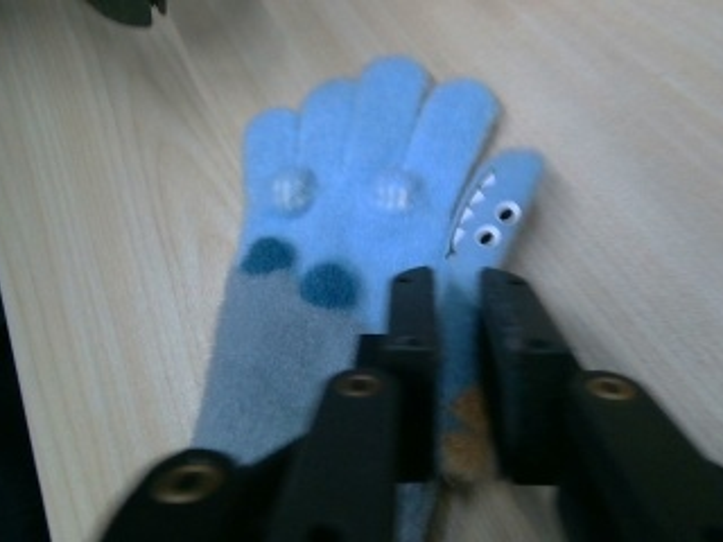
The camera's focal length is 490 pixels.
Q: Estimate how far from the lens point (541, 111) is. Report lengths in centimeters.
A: 13.0 cm
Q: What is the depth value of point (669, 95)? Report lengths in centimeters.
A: 12.0 cm
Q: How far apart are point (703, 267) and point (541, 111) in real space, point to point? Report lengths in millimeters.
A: 58 mm
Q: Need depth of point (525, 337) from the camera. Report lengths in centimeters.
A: 7.1 cm
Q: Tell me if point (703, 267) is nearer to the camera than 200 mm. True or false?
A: true
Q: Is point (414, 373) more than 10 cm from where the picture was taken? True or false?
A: false
